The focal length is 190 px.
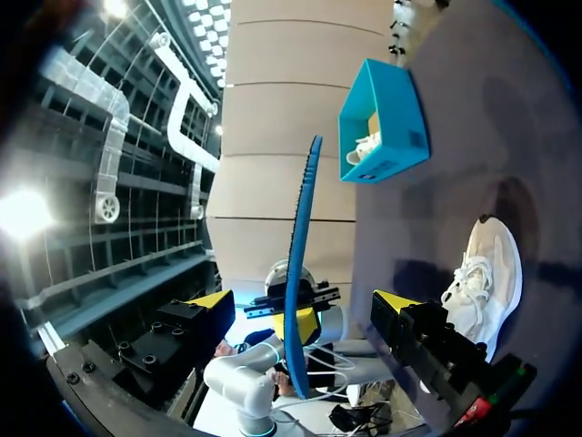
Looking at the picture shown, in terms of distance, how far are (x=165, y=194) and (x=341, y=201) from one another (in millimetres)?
6296

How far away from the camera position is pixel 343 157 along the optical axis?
72.4cm

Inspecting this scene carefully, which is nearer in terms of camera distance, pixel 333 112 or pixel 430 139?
pixel 430 139

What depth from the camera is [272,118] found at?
1.712 metres

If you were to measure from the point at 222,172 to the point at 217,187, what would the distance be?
0.580ft

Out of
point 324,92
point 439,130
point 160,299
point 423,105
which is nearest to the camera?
point 439,130

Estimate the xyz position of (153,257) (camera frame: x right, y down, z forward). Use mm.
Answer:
(-5141, 1133, 4991)

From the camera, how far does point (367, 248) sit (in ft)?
2.545

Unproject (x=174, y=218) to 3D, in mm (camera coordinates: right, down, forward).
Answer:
(-4918, -192, 6077)

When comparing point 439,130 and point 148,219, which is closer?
point 439,130

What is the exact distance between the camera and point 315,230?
1.730 meters

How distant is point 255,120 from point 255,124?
0.130ft

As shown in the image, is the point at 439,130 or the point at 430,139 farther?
the point at 430,139

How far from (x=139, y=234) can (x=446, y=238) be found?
653.8cm

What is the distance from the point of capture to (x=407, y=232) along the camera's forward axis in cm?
48.4

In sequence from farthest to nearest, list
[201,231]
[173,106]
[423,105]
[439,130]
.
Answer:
[201,231], [173,106], [423,105], [439,130]

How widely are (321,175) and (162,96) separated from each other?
5.747 m

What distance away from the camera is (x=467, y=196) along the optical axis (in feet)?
0.857

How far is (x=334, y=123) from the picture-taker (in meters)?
1.752

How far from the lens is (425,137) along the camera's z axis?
14.39 inches

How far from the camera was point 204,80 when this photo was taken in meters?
4.665

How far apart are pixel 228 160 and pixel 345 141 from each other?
59.48 inches

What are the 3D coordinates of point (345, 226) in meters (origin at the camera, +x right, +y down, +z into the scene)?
(0.379, 0.020, 1.726)
